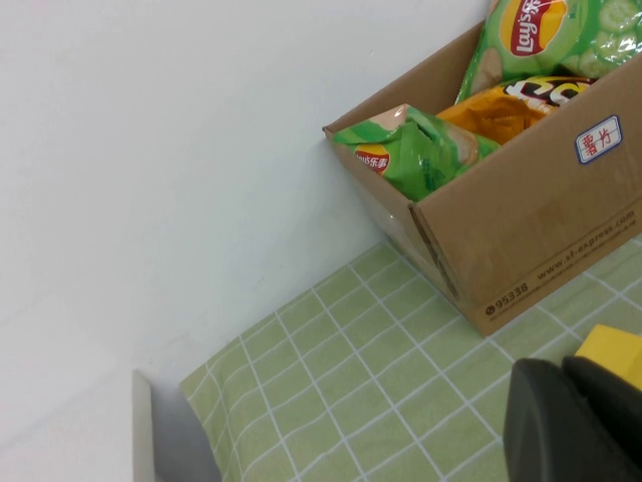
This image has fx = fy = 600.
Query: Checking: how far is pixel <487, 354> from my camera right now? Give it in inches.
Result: 19.8
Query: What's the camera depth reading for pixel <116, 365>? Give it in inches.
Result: 26.7
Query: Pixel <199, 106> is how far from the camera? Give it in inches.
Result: 22.4
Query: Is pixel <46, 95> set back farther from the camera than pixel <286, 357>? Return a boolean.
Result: false
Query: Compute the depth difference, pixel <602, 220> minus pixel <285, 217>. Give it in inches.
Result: -6.4
